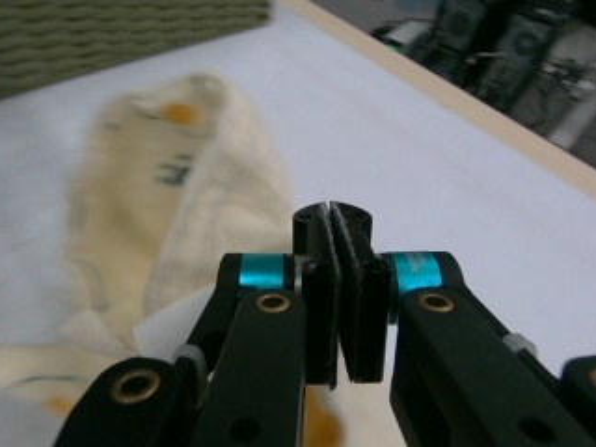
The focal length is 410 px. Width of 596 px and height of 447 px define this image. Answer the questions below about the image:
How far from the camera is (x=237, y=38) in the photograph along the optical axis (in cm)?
39.6

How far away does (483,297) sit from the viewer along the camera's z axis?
0.774 ft

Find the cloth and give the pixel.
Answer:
(174, 207)

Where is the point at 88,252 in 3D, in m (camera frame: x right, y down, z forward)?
(-0.112, 0.016, 0.214)

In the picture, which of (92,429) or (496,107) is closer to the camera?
(92,429)

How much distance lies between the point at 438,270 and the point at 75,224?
0.703ft

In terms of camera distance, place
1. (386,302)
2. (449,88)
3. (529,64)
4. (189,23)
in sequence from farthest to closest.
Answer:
(529,64)
(449,88)
(189,23)
(386,302)

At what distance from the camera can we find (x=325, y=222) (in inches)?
4.50

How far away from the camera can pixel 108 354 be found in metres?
0.181

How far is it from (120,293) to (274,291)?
0.157 meters

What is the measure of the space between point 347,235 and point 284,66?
1.032 feet

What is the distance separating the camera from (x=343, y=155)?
30.1 centimetres

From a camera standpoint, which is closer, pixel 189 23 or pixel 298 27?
pixel 189 23

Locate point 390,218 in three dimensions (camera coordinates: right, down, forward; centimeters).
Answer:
(6.0, -0.3, 26.6)

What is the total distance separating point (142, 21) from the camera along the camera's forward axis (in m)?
0.329

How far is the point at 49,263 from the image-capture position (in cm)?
21.5

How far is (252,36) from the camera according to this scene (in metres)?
0.403

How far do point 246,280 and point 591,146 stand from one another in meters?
1.816
